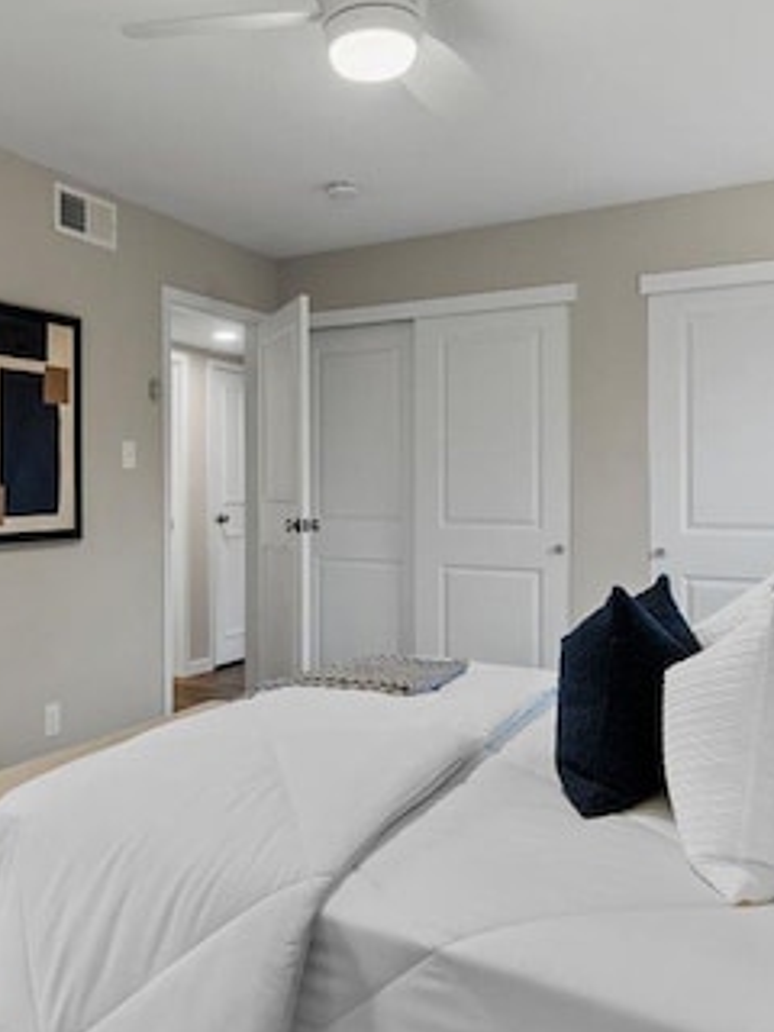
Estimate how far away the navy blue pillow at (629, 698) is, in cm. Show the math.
Opposite edges: (621, 585), (601, 818)
Physical size ≈ 36.8 cm
Apparent size = √((621 - 601)² + (818 - 585)²) = 234 px
Focal length ≈ 960 px
Depth = focal length × physical size / apparent size = 960 × 36.8 / 234 = 151.0 cm
